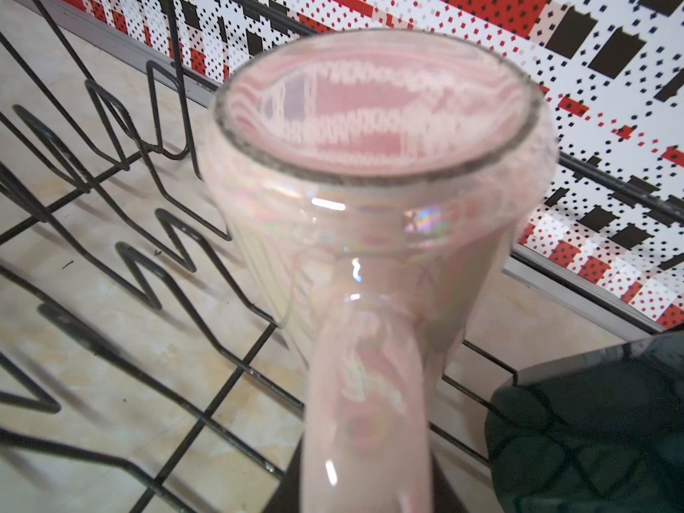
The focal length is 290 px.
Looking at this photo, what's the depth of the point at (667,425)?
approx. 7.9 centimeters
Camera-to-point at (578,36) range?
approx. 17.1 centimeters
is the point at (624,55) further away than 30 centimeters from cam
no
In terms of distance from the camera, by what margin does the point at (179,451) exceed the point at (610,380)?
approx. 4.9 centimeters
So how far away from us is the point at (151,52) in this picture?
approx. 34.8 centimeters
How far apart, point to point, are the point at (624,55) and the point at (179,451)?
approx. 33.1 centimeters
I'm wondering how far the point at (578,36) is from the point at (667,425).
approx. 21.0 centimeters
